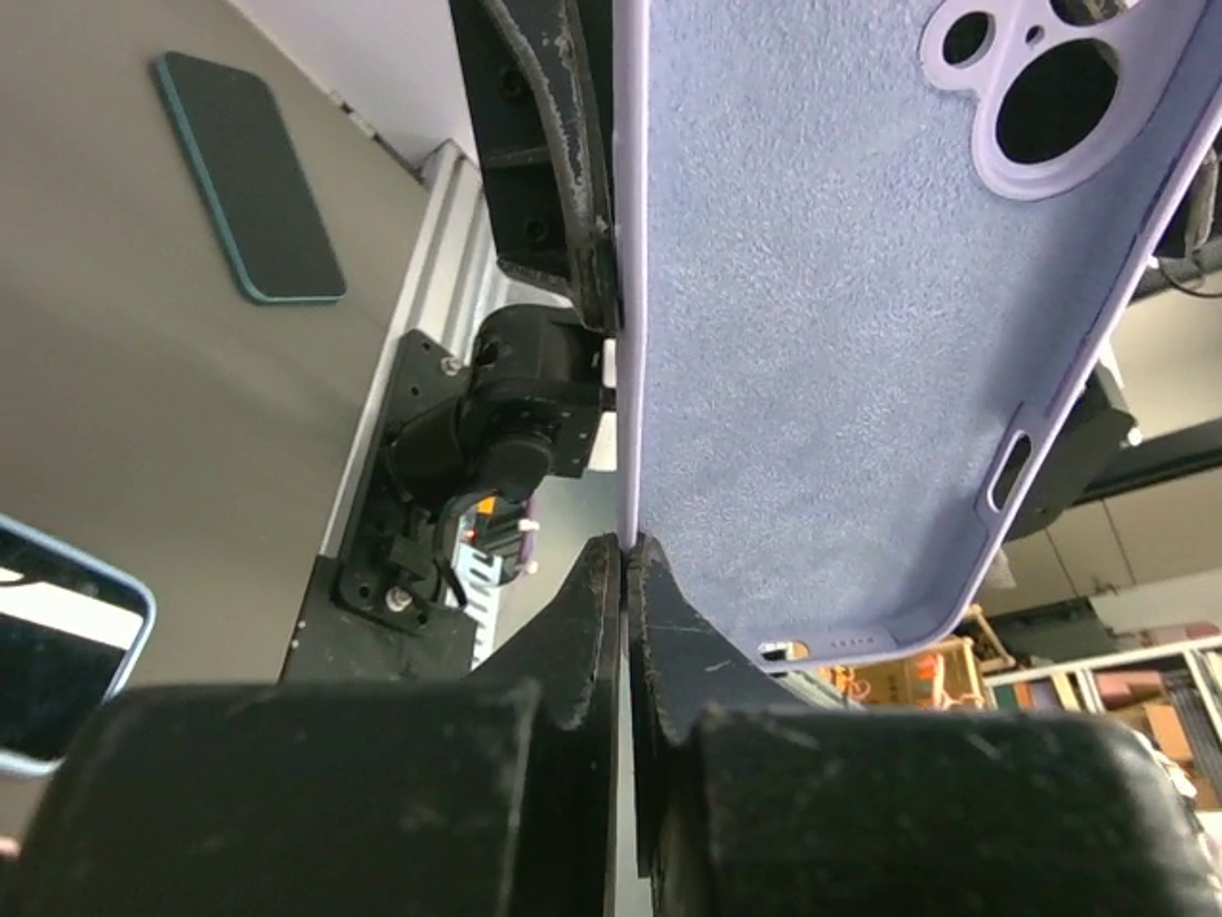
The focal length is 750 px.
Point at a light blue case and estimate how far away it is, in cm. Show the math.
Pixel: (871, 300)
Endpoints: (625, 334), (1108, 334)
Size in pixels = 1108 - 625 = 483 px
Real size ≈ 7.6 cm
Depth = focal length * real size / size in pixels = 750 * 7.6 / 483 = 11.8 cm
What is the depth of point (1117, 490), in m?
3.820
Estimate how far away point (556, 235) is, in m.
0.161
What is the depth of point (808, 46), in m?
0.091
